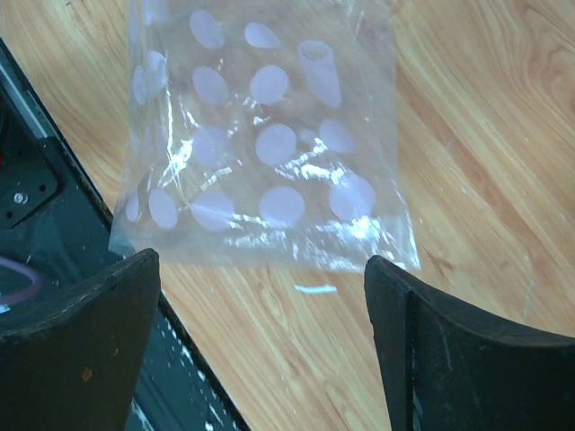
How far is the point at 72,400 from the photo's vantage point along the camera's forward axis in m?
0.085

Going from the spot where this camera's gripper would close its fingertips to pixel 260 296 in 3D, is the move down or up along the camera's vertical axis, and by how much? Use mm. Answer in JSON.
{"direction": "down", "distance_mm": 50}

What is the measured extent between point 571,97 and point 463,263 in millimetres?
152

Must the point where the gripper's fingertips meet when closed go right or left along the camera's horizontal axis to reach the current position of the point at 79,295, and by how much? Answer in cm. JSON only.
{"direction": "left", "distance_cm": 4.2}

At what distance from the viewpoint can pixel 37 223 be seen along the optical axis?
340 mm

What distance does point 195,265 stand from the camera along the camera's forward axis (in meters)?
0.325

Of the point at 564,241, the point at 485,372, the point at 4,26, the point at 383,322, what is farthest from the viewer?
the point at 4,26

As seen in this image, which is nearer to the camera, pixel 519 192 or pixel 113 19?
pixel 519 192

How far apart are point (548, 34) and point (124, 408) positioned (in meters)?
0.371

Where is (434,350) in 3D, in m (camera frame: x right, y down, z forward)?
(0.031, 0.028, 0.082)

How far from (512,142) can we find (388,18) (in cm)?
14.0

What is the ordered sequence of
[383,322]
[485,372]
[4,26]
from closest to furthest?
[485,372], [383,322], [4,26]

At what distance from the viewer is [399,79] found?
313mm

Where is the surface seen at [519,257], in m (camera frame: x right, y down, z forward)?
(0.178, 0.032, 0.298)

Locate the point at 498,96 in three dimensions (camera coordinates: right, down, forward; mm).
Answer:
(165, -93, 304)

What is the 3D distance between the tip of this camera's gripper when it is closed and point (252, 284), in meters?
0.176

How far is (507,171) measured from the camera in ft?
0.989

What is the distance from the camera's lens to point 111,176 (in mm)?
337

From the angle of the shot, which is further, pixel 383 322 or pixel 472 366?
pixel 383 322

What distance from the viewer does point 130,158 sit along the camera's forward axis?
0.334 meters

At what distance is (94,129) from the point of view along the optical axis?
340mm

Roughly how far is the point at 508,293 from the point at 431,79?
0.177 m

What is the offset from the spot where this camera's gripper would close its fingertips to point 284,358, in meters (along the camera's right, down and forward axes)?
(0.008, 0.100, 0.165)

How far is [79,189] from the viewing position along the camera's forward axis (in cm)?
33.8

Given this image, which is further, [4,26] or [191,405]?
[4,26]

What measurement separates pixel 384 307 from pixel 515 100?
264mm

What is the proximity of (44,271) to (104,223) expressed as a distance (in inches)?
2.78
